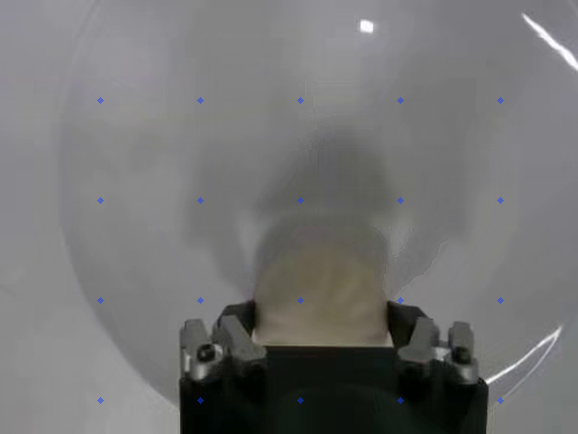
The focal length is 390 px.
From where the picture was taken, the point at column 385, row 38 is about 0.228 m away.
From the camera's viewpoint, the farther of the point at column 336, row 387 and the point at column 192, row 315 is the point at column 192, row 315.
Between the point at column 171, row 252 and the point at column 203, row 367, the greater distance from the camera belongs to the point at column 171, row 252.
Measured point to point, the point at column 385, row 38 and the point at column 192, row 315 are 0.205 m apart.
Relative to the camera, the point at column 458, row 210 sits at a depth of 0.239 m.
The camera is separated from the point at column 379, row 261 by 0.241 m.
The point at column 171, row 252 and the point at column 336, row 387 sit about 0.138 m from each other.
